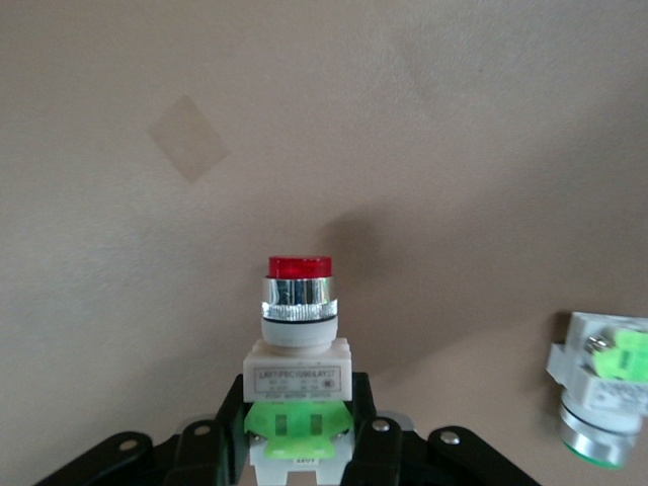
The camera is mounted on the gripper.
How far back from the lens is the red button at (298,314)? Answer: About 139 millimetres.
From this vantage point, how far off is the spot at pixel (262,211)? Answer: About 170 millimetres.
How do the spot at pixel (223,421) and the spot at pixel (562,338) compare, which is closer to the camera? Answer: The spot at pixel (223,421).
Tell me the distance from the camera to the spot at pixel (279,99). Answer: About 159 millimetres.
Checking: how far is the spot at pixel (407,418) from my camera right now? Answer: About 189 millimetres.
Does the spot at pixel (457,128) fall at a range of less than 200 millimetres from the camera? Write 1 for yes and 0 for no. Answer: 1
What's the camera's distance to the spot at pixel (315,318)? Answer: About 140 millimetres.
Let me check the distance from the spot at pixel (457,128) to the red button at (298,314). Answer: About 99 millimetres.
